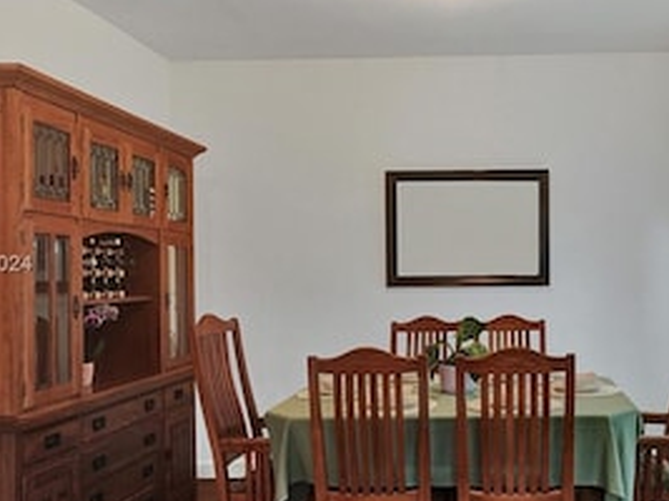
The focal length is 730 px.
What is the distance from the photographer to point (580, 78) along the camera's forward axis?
178 inches

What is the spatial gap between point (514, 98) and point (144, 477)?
3025 millimetres

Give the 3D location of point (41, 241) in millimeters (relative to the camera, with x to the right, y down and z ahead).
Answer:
(-1035, -29, 3068)

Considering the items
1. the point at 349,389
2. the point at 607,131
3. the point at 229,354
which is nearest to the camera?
the point at 349,389

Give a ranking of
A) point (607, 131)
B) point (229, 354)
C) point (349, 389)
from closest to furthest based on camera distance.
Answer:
1. point (349, 389)
2. point (229, 354)
3. point (607, 131)

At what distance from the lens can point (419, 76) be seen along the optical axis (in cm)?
478

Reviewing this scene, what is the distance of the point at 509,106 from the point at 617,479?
2805mm

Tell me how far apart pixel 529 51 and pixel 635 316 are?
72.5 inches

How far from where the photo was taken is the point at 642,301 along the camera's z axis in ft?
14.3

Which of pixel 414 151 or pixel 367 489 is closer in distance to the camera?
pixel 367 489

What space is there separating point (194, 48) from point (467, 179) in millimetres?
1882

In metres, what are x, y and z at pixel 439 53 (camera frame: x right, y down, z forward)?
(0.70, -1.27, 4.69)

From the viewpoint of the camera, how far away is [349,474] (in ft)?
8.56

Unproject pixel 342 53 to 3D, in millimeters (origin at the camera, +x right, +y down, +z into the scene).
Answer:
(92, -1258, 4814)

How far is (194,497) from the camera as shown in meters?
4.22

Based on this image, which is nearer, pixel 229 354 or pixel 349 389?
pixel 349 389

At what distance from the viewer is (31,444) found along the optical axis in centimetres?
295

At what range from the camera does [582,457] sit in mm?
2539

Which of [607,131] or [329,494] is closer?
[329,494]

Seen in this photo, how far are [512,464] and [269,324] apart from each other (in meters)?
2.73

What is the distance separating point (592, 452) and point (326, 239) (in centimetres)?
270

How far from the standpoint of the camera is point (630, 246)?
14.4ft

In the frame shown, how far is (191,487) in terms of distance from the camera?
165 inches
